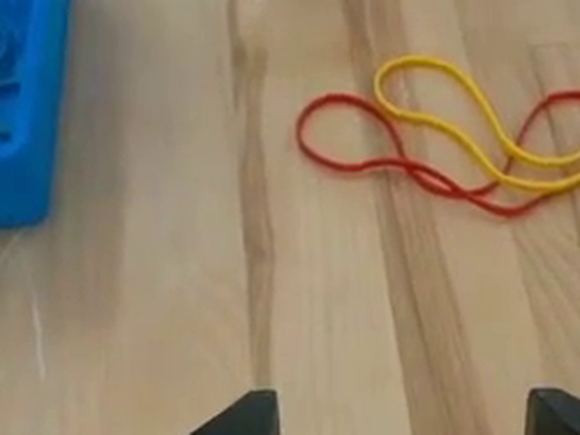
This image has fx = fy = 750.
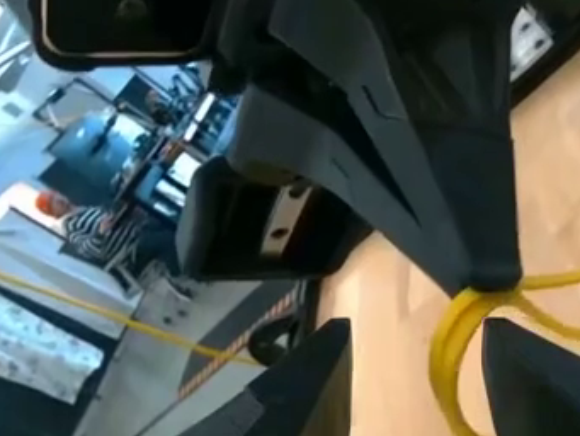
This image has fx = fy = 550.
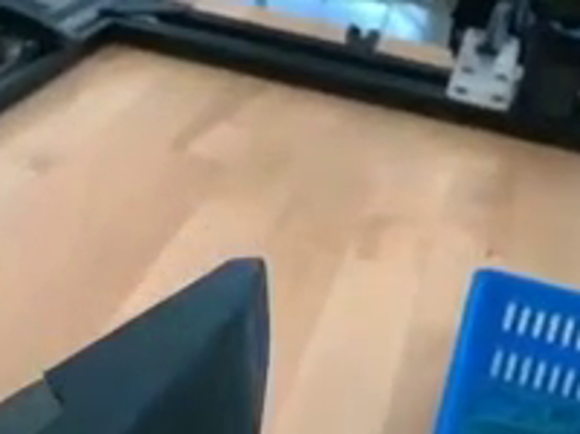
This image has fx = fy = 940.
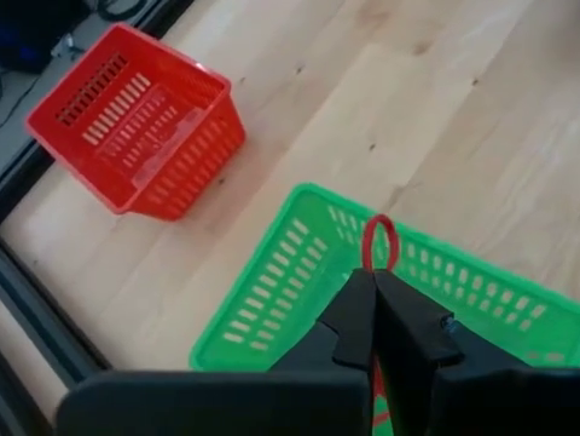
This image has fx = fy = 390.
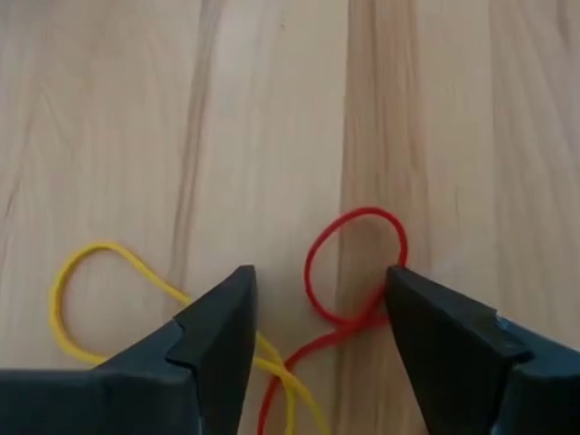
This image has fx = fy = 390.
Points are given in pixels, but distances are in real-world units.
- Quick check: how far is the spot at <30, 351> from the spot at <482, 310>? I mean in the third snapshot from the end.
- 0.204 metres
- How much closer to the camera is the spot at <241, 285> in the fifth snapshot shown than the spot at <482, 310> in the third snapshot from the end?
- 0.338 metres
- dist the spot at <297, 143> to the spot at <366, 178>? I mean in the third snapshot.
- 0.064 metres
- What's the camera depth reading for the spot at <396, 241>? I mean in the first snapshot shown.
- 0.260 metres
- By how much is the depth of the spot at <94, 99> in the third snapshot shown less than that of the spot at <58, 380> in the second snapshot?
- 4.176 metres
